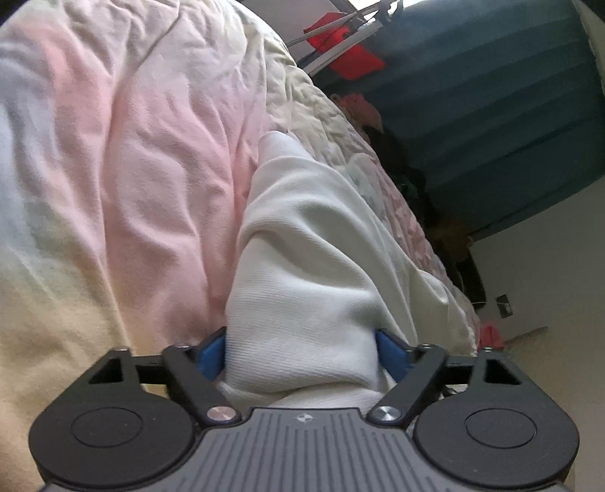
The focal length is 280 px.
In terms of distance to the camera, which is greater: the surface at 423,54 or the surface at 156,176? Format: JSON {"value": "surface at 423,54"}
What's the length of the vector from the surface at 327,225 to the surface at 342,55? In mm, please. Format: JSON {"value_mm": 1214}
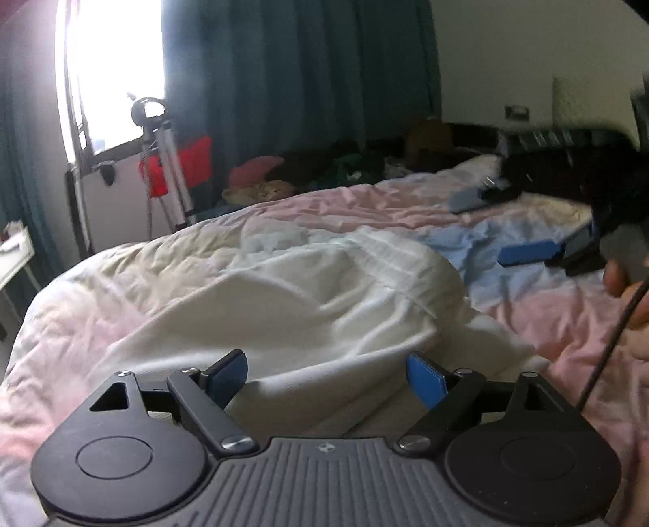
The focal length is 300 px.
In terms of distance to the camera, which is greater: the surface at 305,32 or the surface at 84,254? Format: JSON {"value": "surface at 305,32"}
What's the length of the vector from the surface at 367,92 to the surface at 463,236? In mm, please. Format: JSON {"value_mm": 1604}
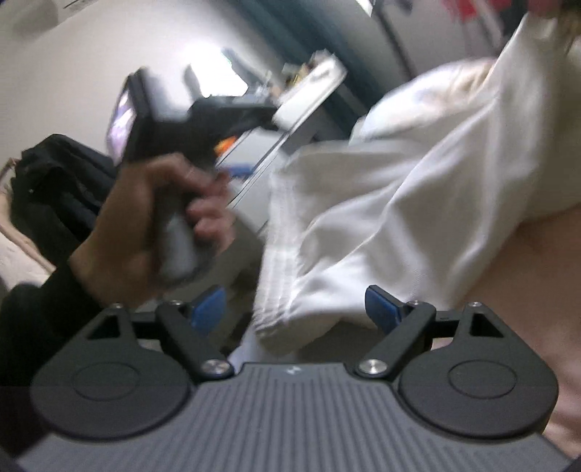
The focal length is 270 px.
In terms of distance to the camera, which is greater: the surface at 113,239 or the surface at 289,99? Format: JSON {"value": "surface at 289,99"}
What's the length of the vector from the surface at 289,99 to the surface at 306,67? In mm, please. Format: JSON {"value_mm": 498}
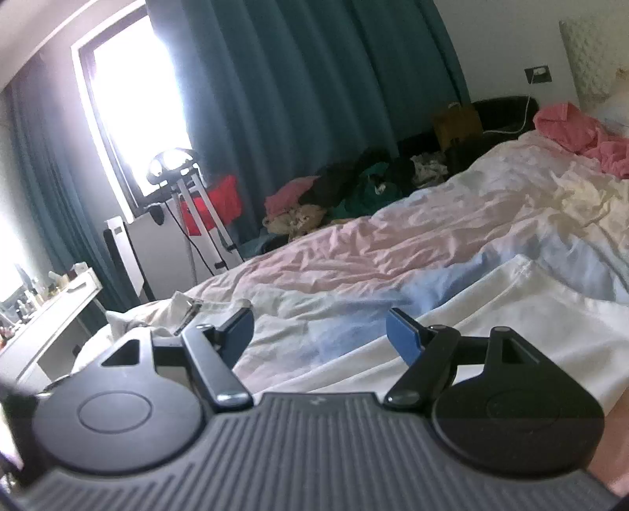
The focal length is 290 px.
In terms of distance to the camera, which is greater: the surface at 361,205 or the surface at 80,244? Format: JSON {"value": "surface at 80,244"}
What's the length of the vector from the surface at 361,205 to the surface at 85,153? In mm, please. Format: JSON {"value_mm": 1854}
